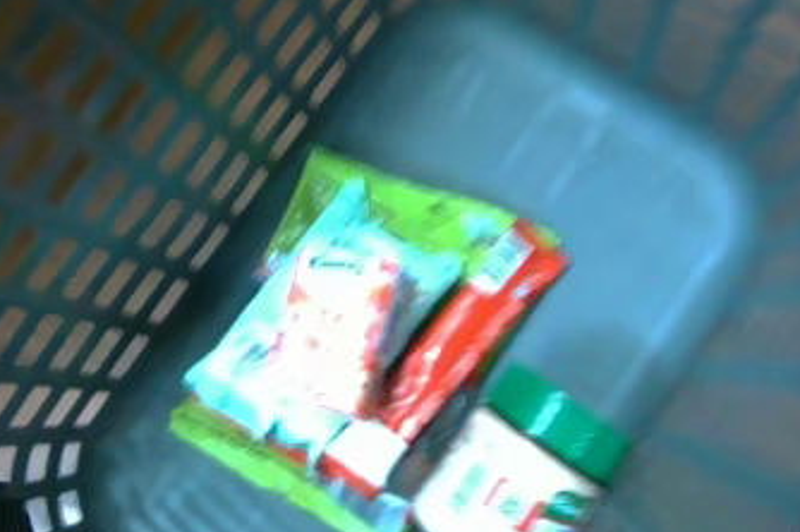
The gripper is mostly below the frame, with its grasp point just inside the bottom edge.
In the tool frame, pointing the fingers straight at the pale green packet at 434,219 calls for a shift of 0.6 centimetres right and 8.1 centimetres down.
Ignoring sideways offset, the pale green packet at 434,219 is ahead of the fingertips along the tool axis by 27.4 centimetres.
